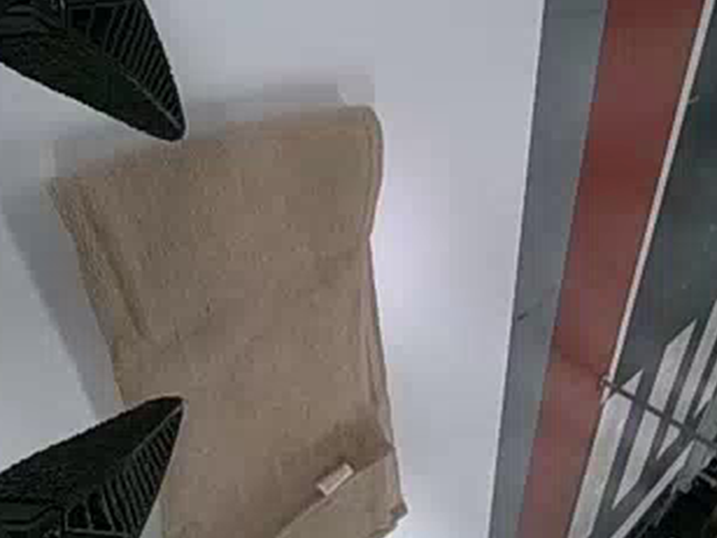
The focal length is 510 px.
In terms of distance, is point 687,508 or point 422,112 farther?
point 687,508

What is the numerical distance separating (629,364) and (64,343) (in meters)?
3.900

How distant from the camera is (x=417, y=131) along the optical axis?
0.364m

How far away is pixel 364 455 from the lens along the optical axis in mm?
445

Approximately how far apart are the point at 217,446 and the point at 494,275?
301mm

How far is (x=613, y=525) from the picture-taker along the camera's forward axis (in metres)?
4.989

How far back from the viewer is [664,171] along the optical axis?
8.643 feet

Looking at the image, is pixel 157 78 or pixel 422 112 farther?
pixel 422 112

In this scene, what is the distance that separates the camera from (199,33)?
0.253 metres

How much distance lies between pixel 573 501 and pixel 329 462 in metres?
4.147

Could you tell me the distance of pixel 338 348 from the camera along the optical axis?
0.376 m

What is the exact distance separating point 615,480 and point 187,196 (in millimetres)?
5103

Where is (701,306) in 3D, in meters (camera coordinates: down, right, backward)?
(0.320, 2.954, -4.160)

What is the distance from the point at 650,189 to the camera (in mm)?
2617

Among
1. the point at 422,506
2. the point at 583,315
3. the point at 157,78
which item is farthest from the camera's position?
the point at 583,315

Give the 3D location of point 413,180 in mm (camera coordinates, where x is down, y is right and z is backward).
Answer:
(-67, 42, -381)

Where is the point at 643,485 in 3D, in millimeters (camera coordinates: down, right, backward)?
(2300, 3027, -5165)

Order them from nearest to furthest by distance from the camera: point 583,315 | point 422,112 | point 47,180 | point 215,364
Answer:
point 47,180
point 215,364
point 422,112
point 583,315

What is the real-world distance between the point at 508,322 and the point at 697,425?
6817mm

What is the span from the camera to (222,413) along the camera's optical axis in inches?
12.97

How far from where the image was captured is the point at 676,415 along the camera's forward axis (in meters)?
4.996

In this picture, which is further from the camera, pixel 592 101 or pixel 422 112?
pixel 592 101

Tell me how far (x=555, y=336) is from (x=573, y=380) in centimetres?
56.4
